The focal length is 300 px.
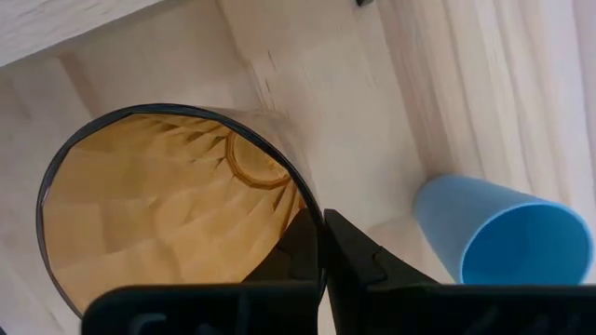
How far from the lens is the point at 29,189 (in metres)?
0.27

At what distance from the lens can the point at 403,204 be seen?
0.28 metres

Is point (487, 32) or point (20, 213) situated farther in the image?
point (20, 213)

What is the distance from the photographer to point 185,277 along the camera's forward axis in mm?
135

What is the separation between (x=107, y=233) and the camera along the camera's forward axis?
127 mm

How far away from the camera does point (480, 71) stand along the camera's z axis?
0.25 m

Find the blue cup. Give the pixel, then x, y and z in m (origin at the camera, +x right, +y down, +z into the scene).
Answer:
(508, 236), at (0.165, 0.052, 0.231)

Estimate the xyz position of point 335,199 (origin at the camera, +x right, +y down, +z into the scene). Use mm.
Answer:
(37, 27, 274)

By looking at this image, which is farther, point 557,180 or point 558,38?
point 557,180

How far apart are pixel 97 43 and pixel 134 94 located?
0.155 feet

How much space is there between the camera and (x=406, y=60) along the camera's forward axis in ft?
0.80

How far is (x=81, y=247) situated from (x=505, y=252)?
271mm

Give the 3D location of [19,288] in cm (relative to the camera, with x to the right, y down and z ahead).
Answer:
(-27.4, 11.8, 29.6)

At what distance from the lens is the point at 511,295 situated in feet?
0.12

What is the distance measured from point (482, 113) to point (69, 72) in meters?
0.35

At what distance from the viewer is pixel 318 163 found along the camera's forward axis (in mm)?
266

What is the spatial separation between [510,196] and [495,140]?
0.10 metres

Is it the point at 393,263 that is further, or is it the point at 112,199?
the point at 112,199
